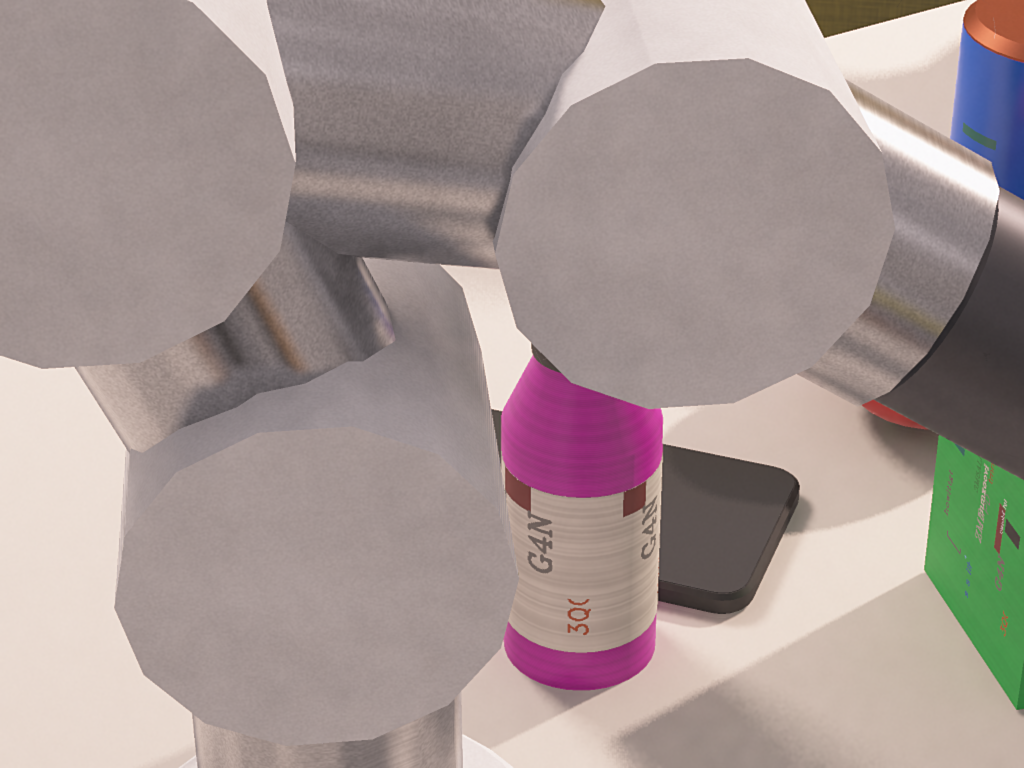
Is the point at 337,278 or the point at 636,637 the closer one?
the point at 337,278

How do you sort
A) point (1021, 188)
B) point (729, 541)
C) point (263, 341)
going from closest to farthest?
point (263, 341), point (729, 541), point (1021, 188)

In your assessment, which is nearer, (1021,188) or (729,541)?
(729,541)

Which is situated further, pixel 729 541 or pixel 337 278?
pixel 729 541

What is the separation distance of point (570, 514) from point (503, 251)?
18.8cm

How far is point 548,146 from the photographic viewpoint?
48.3 cm

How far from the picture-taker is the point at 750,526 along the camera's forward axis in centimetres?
76.3

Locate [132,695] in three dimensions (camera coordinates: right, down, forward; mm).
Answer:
(-115, 95, 706)

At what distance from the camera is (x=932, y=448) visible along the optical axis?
0.815 meters

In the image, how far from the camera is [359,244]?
19.48 inches

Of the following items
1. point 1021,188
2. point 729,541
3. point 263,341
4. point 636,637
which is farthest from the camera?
point 1021,188

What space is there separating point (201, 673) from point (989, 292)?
19.6cm

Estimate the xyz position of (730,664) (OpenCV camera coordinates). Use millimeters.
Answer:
(67, 87, 717)

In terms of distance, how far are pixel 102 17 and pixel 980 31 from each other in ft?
1.631

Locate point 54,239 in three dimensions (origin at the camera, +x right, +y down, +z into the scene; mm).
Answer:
(-88, -28, 447)

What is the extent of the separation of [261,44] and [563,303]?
0.321 ft

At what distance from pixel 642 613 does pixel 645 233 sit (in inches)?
9.01

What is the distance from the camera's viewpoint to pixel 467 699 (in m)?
0.704

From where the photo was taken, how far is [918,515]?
30.78 inches

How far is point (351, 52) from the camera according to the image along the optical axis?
18.53 inches

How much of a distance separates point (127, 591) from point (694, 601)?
11.06 inches

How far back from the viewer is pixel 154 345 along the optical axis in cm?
46.2

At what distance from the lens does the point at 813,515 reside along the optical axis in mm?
782
